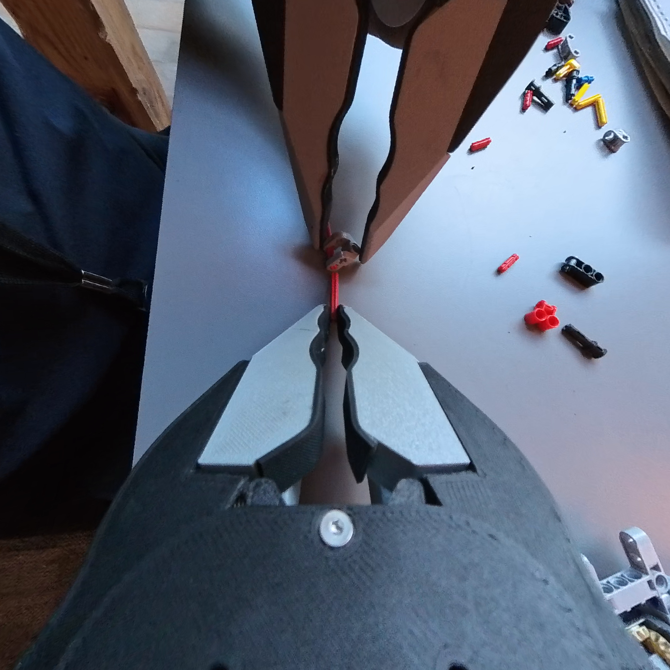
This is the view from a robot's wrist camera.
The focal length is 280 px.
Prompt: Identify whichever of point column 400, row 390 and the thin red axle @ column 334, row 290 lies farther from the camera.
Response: the thin red axle @ column 334, row 290

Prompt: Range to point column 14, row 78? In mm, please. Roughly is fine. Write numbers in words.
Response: one hundred thirty millimetres

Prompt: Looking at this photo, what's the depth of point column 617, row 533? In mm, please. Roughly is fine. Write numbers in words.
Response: one hundred forty-three millimetres

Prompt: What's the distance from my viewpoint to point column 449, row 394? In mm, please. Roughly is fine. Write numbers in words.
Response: eighty-three millimetres

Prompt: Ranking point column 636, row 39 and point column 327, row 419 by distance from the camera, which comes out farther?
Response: point column 636, row 39

